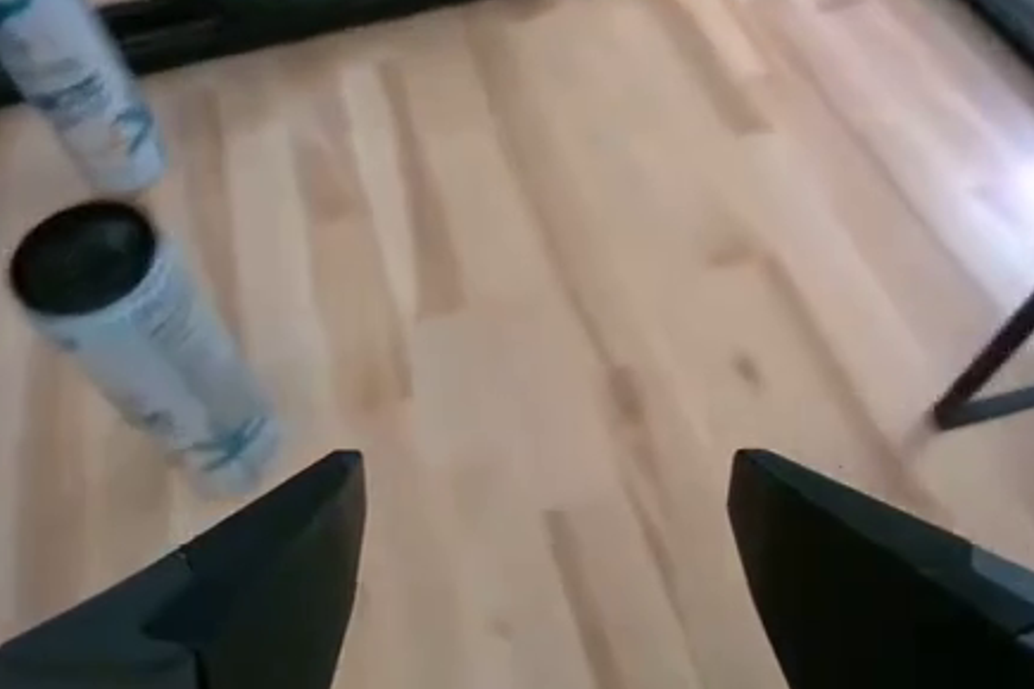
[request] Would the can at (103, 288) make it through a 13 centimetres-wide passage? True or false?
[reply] True
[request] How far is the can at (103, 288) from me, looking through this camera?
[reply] ~26.6 centimetres
